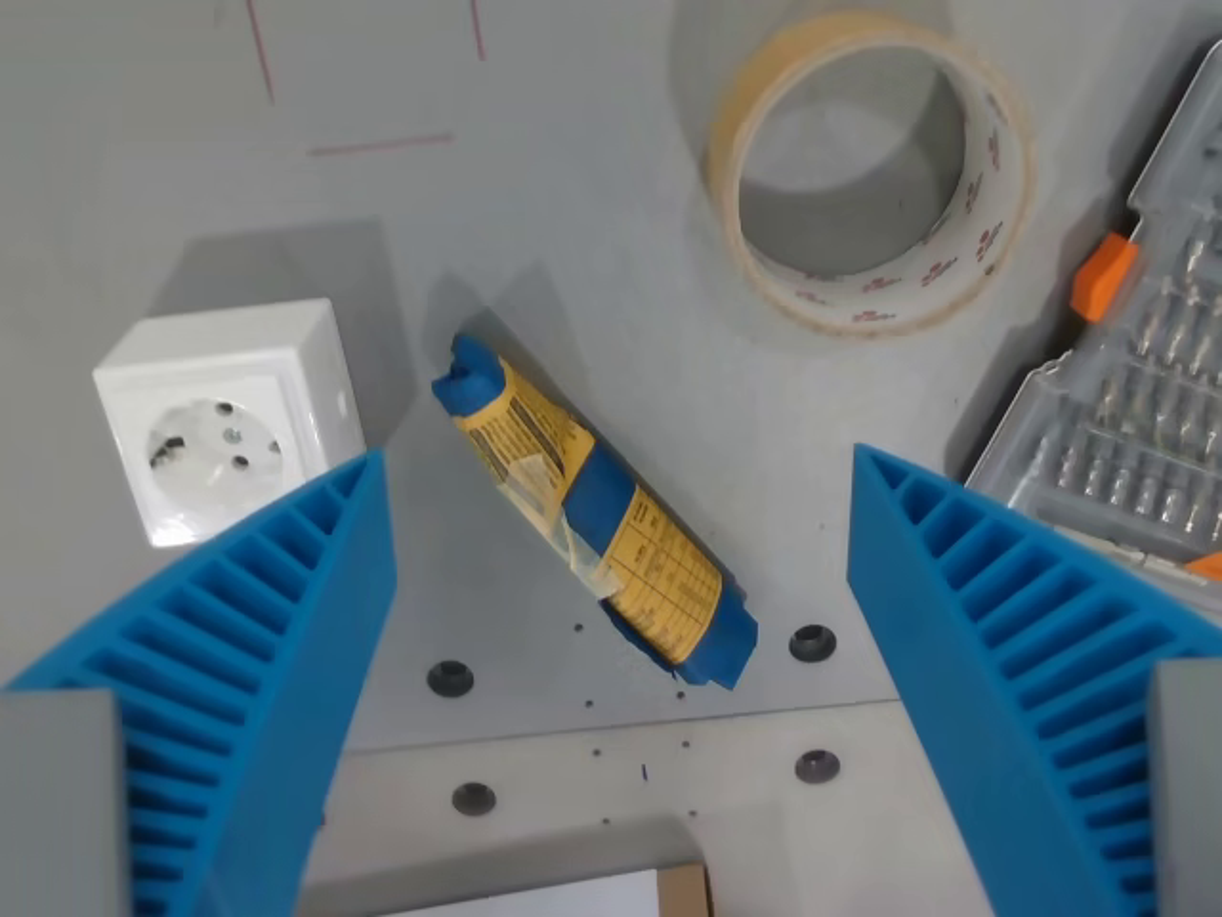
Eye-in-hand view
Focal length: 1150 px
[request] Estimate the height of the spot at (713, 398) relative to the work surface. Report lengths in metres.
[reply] 0.000
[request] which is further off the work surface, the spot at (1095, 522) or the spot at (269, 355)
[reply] spot at (269, 355)
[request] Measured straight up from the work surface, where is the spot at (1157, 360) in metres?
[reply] 0.018
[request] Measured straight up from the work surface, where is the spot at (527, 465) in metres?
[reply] 0.032
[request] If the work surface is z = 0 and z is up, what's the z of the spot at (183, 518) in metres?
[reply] 0.041
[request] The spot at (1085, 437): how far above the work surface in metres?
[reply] 0.019
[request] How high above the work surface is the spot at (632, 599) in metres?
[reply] 0.035
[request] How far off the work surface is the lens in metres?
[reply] 0.365
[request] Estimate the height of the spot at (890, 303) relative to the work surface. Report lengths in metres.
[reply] 0.036
